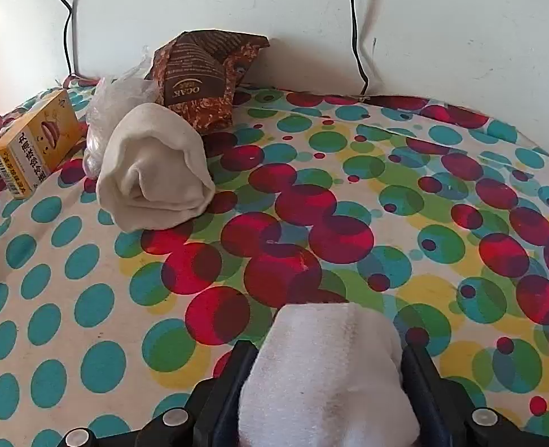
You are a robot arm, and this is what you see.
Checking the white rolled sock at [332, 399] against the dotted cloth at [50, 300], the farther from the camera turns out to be the dotted cloth.
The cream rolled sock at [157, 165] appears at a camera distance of 6.2 inches.
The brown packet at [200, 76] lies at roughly 8.5 inches from the camera.
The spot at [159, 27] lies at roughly 11.9 inches from the camera.
